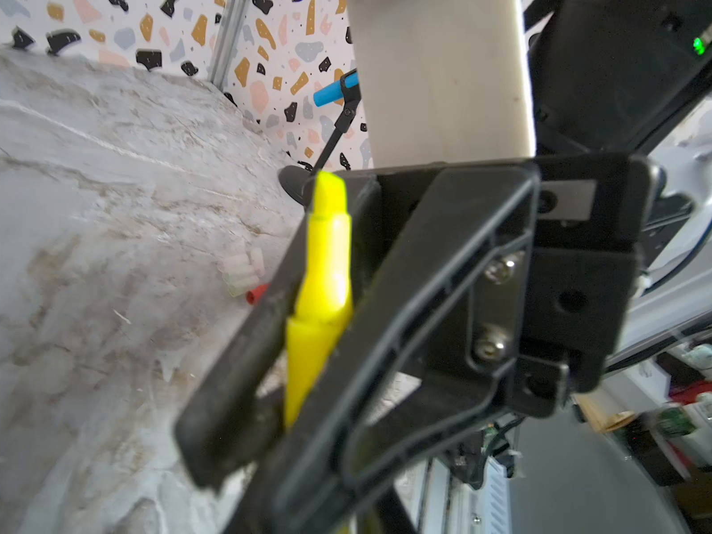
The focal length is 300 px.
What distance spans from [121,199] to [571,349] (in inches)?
15.85

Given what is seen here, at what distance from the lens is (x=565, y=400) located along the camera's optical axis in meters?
0.097

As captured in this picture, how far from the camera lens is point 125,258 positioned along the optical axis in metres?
0.271

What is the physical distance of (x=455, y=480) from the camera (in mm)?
353

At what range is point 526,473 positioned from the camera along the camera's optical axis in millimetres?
444

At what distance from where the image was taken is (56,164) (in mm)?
289

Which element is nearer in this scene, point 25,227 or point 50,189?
point 25,227

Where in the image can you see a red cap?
(256, 294)

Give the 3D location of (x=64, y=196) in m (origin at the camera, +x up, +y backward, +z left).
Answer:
(0.067, -0.272, 0.292)

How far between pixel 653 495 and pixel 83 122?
1151 millimetres

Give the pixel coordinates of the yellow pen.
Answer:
(325,277)

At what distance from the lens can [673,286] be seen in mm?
318

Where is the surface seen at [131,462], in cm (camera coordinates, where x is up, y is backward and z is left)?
(-12.3, -18.3, 15.2)

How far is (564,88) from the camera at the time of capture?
0.445 ft

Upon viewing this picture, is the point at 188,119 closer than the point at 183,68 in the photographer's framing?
Yes

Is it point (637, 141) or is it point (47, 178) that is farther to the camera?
point (47, 178)

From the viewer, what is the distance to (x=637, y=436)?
713 millimetres

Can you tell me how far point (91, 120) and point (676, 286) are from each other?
674mm

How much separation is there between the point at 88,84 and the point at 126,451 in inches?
19.07
